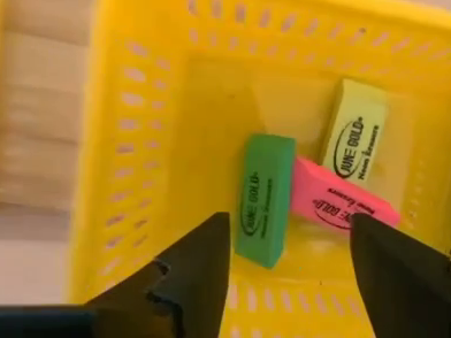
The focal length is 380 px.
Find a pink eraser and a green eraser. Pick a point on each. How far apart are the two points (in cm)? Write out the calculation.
Pink eraser: at (334, 206), depth: about 14.1 cm
Green eraser: at (262, 198), depth: about 13.9 cm
Gap in the image plane: about 2.7 cm
Depth gap = 14.1 - 13.9 = 0.2 cm
Total distance = sqrt(gap in the image plane^2 + depth gap^2) = sqrt(2.7^2 + 0.2^2) = 2.7 cm
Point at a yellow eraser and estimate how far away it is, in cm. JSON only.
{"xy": [353, 136], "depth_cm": 15.0}
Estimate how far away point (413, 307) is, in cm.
7.3
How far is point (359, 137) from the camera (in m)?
0.150
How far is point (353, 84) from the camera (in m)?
0.149
